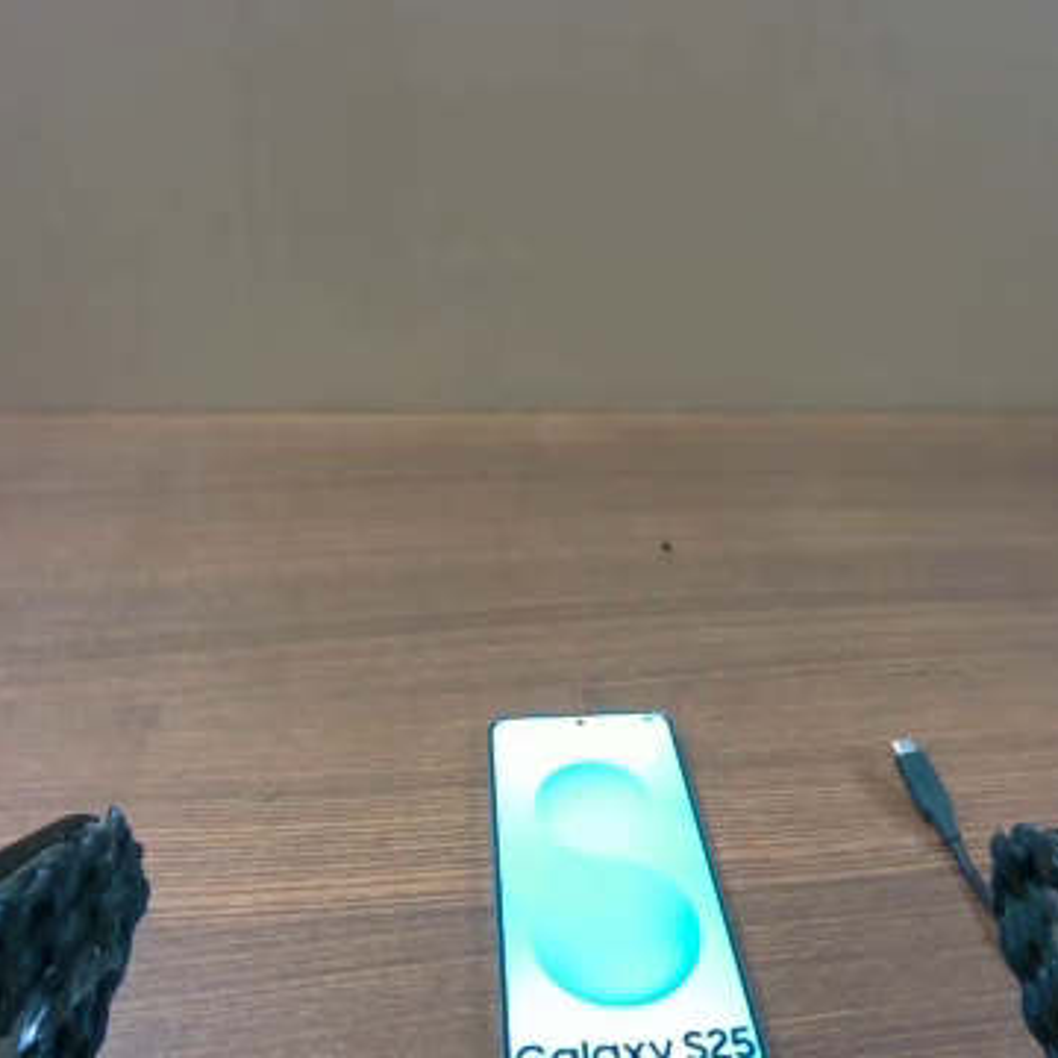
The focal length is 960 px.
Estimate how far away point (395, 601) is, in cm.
42.9
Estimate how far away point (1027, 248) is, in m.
0.616
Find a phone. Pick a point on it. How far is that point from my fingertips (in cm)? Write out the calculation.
Where the fingertips would meet: pixel (574, 869), depth ≈ 9.5 cm
Phone: pixel (624, 971), depth ≈ 26.7 cm
Forward = object depth - fingertip depth = 26.7 - 9.5 = 17.2 cm
Right of the fingertips ≈ 1.2 cm
Down from the fingertips ≈ 9.0 cm
Straight-line distance = sqrt(forward^2 + right^2 + down^2) = sqrt(17.2^2 + 1.2^2 + 9.0^2) = 19.4 cm
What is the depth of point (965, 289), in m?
0.624
